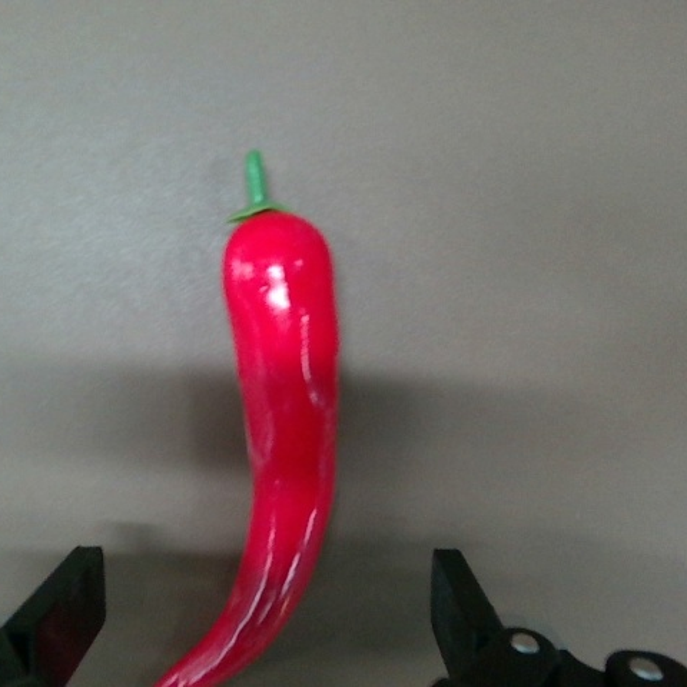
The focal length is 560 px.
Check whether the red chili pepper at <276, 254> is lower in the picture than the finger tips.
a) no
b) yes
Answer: a
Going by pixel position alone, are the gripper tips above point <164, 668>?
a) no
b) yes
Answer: b
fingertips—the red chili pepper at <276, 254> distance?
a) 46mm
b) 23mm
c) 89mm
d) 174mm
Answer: c
